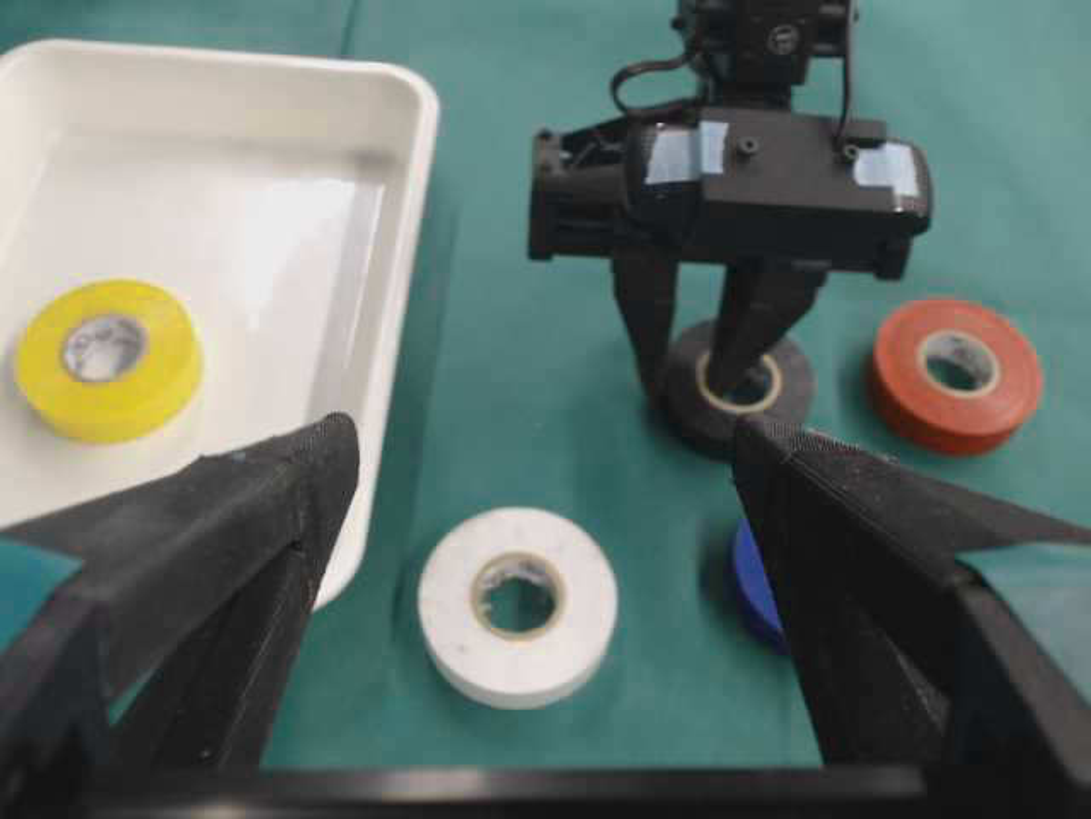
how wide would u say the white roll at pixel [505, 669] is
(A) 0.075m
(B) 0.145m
(A)
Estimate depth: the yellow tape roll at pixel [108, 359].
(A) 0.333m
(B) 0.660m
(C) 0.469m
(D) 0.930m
(C)
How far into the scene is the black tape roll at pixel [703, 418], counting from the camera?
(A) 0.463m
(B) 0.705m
(A)
